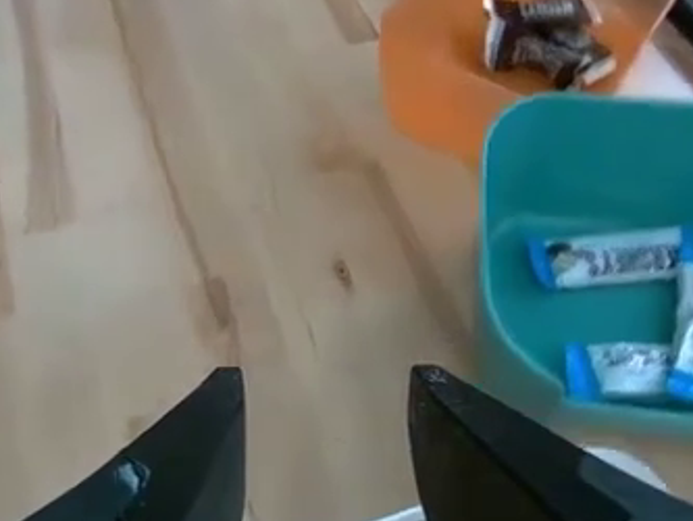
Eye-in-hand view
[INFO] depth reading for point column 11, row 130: 411 mm
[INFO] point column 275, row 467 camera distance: 306 mm
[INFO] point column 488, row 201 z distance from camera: 342 mm
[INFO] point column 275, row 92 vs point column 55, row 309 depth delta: 89 mm
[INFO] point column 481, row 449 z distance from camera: 79 mm
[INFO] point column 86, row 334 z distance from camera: 337 mm
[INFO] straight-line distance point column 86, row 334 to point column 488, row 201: 213 mm
